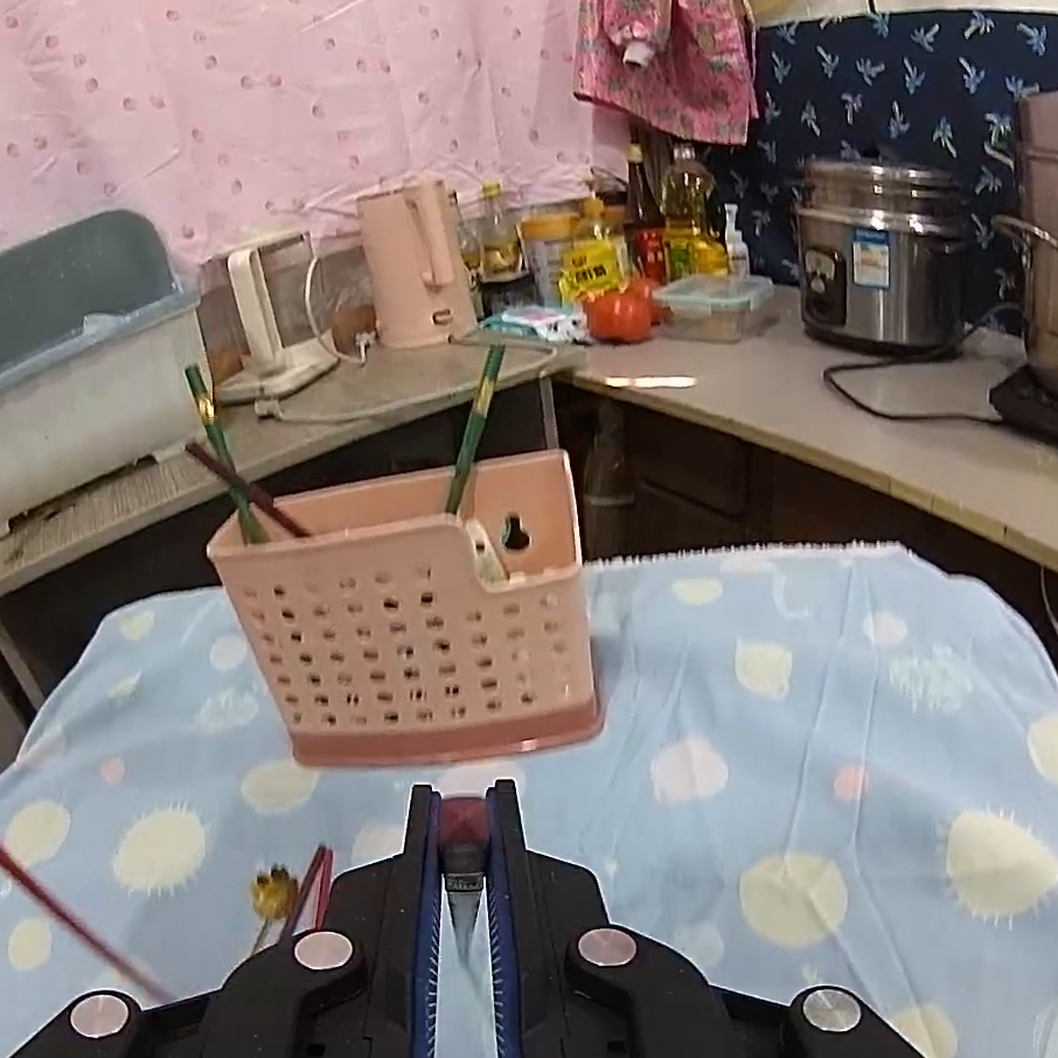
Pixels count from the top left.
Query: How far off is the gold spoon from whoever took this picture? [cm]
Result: 34.5 centimetres
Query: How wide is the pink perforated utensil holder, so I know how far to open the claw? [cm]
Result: 18.2 centimetres
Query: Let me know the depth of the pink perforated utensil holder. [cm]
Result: 37.0 centimetres
